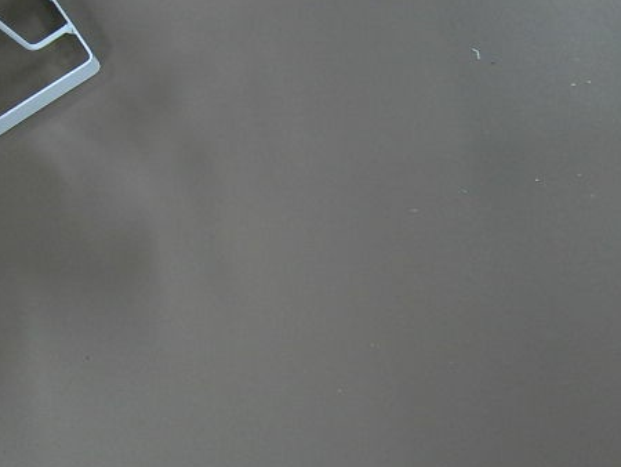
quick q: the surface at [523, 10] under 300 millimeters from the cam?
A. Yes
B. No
B
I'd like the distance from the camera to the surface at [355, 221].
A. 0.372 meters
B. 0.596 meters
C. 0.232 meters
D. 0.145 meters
A
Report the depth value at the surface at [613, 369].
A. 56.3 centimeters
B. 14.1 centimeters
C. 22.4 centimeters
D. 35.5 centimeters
D
